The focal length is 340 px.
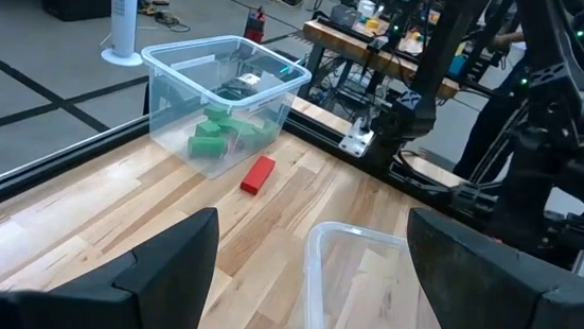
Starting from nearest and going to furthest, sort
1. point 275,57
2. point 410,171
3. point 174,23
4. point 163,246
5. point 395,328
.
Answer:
point 163,246
point 395,328
point 275,57
point 410,171
point 174,23

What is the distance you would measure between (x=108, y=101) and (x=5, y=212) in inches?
78.23

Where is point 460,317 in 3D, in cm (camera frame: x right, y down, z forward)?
(4.0, 3.6, 8.1)

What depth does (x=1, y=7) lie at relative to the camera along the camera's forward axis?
2663mm

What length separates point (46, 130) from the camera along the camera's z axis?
1753 mm

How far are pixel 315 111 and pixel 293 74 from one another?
22.2 centimetres

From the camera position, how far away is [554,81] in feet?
1.405

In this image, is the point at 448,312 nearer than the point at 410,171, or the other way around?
the point at 448,312

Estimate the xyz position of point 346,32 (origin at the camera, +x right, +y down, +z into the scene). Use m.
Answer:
(0.266, -0.652, 1.699)

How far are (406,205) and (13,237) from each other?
0.597 metres

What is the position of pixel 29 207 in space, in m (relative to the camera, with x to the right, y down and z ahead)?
(-0.316, 0.052, 0.402)

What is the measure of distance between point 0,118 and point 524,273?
2277 millimetres

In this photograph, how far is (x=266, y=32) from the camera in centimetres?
385.2

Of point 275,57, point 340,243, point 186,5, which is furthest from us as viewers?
point 186,5

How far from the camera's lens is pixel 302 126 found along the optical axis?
0.742 metres

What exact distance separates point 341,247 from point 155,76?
1.167 feet

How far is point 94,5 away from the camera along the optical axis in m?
2.949

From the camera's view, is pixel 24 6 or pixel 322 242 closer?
pixel 322 242

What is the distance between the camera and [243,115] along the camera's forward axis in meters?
0.483

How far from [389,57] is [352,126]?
961 mm

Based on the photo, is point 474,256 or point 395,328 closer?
point 474,256

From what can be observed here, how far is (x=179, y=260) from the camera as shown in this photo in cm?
7.5

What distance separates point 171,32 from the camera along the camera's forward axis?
3.338 metres
